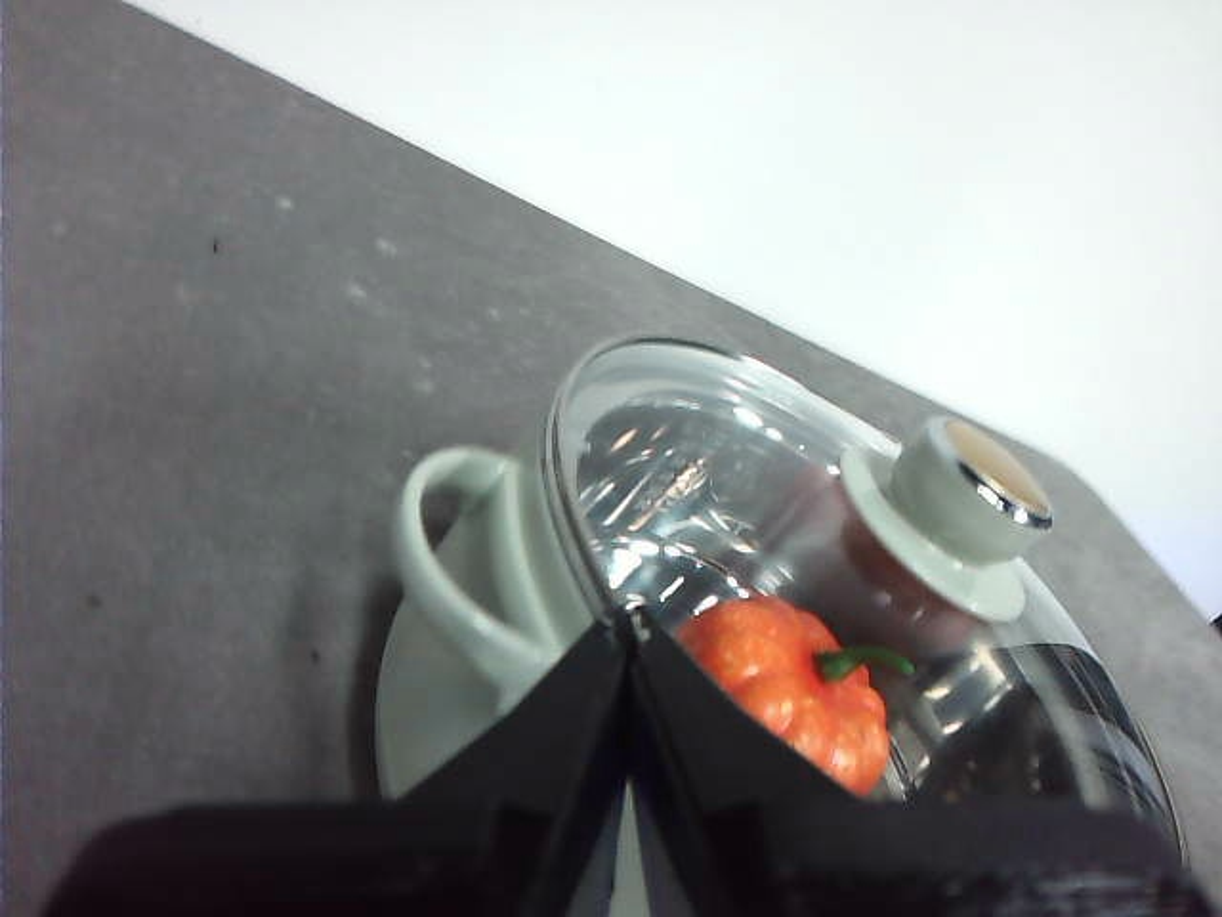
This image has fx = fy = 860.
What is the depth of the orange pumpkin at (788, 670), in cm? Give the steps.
Actual span ≈ 7.5 cm
Edges: (716, 604), (886, 761)
Apparent span = √((886 − 716)² + (761 − 604)²) = 231 px
Distance from the camera = focal length × actual span / apparent span = 860 × 7.5 / 231 = 27.9 cm
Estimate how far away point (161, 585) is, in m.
0.305
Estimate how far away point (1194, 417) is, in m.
1.161
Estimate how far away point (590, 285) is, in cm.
71.3
